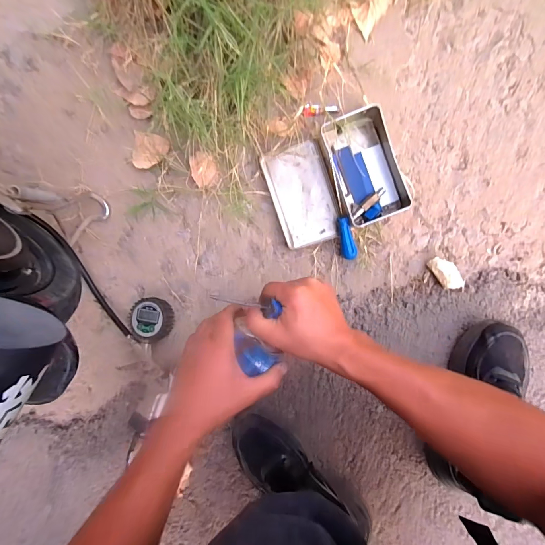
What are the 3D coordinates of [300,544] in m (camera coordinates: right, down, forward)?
(0.028, 0.263, 0.308)

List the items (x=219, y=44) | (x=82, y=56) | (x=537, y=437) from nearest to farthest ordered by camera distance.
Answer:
(x=537, y=437)
(x=219, y=44)
(x=82, y=56)

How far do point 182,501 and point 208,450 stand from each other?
9.9 cm

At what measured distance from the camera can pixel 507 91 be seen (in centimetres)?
52.6

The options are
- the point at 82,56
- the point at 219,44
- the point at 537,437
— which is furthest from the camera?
the point at 82,56

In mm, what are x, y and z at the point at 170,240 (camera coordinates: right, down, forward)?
(-183, -58, 567)

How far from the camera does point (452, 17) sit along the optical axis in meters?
0.515

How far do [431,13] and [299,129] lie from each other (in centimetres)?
28.3

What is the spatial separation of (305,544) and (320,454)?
0.224 meters

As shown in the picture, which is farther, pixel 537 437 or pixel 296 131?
pixel 296 131

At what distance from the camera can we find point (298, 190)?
54.9 cm

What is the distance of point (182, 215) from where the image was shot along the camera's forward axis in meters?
0.565

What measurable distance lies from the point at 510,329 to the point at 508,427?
26.9cm

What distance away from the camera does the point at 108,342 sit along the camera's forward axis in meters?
0.582

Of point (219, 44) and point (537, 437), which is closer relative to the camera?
point (537, 437)

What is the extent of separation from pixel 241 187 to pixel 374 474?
52.9cm

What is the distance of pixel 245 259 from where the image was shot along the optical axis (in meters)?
0.568

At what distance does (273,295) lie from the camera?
0.327 metres

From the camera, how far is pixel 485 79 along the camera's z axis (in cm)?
52.6

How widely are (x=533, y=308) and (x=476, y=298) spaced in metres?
0.096

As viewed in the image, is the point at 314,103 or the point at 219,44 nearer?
the point at 219,44

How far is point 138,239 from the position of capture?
0.567 m

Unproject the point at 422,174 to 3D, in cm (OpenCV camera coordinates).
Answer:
(25.7, -16.7, 54.4)
